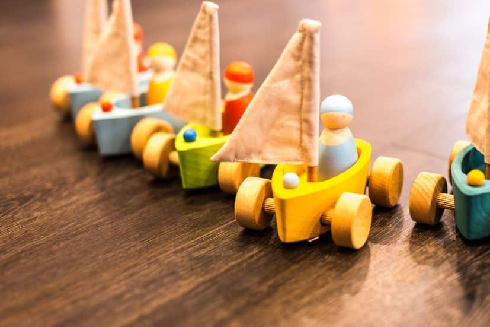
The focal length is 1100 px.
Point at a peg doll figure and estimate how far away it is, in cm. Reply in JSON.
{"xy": [335, 138], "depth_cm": 61.7}
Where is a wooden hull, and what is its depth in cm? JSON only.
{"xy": [314, 197], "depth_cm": 59.8}
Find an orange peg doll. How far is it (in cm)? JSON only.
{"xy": [236, 93], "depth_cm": 68.3}
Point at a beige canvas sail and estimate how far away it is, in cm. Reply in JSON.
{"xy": [486, 98], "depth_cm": 59.2}
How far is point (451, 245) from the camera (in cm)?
59.9
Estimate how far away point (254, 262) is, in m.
0.594
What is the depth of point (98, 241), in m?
0.623
